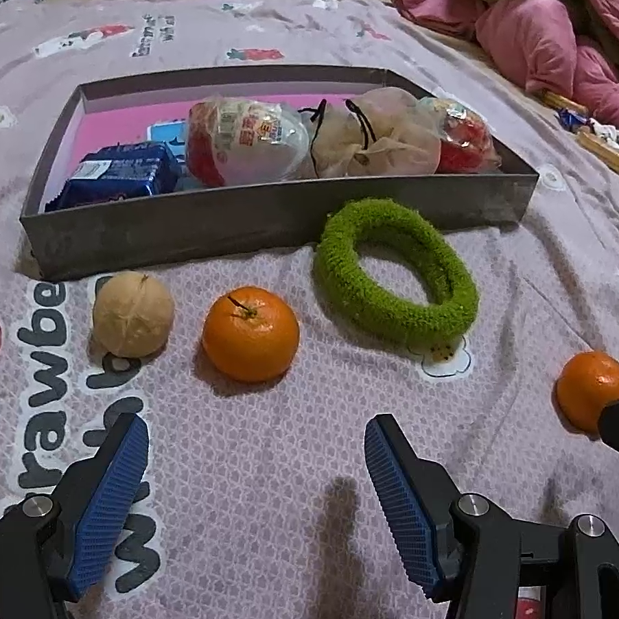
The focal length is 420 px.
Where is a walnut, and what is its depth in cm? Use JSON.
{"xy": [132, 313], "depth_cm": 15.3}
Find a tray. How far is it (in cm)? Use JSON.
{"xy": [267, 224], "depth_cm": 20.2}
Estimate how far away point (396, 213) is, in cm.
19.7
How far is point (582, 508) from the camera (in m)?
0.125
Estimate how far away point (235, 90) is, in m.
0.353
